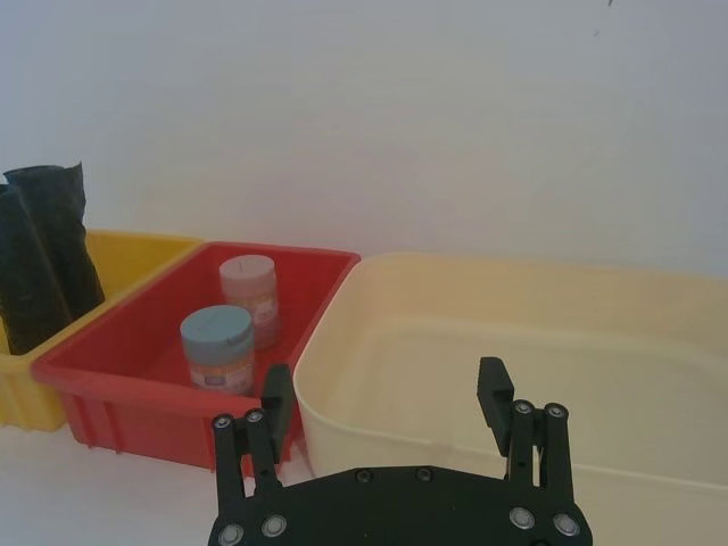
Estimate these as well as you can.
Q: Tell me the distance from the viewpoint to the spot at pixel (389, 127). Answer in a sentence.
A: It's roughly 0.458 m from the lens.
Q: Depth of the spot at pixel (330, 237) minus depth of the spot at pixel (257, 300)? Tell me briefly.
A: by 0.131 m
Q: Could you estimate how far the spot at pixel (32, 358) is from the camera? Tell me briefly.
A: 0.301 m or so.
Q: i need the depth for the spot at pixel (621, 505)
Tell me briefly.
A: Roughly 0.193 m from the viewpoint.
Q: Need depth of the spot at pixel (165, 65) from the camera. Tell me briefly.
A: Roughly 0.490 m.
